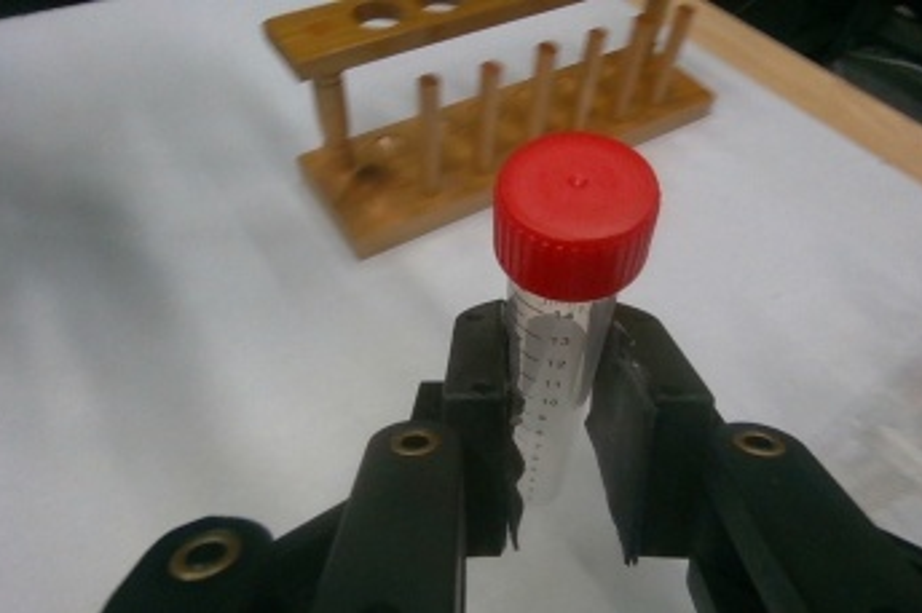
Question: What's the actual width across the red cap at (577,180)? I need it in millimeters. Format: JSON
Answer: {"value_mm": 16}

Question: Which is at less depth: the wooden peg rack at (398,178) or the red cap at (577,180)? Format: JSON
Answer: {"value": "red cap"}

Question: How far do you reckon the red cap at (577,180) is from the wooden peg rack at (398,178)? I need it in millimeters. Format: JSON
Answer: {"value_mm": 241}

